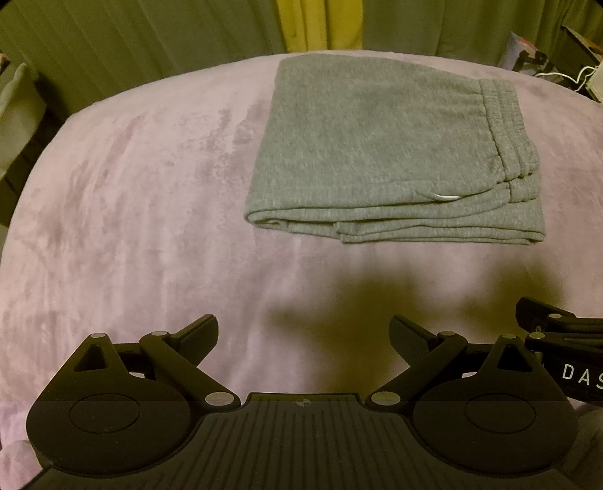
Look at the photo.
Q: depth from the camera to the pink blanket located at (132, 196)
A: The distance from the camera to the pink blanket located at (132, 196) is 33.4 centimeters.
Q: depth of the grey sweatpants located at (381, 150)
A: The grey sweatpants located at (381, 150) have a depth from the camera of 26.4 centimeters.
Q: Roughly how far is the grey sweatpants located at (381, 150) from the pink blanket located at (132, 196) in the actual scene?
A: Measured point to point, the grey sweatpants located at (381, 150) and the pink blanket located at (132, 196) are 32.6 centimeters apart.
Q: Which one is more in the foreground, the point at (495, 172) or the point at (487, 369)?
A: Between the point at (495, 172) and the point at (487, 369), the lens is nearest to the point at (487, 369).
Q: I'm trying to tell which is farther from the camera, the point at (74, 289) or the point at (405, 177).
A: Out of the point at (74, 289) and the point at (405, 177), the one further from the camera is the point at (74, 289).
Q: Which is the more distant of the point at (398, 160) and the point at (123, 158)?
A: Looking at the point at (398, 160) and the point at (123, 158), the one further back is the point at (123, 158).
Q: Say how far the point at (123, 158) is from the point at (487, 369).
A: As the crow flies, the point at (123, 158) to the point at (487, 369) is 48.7 centimeters.
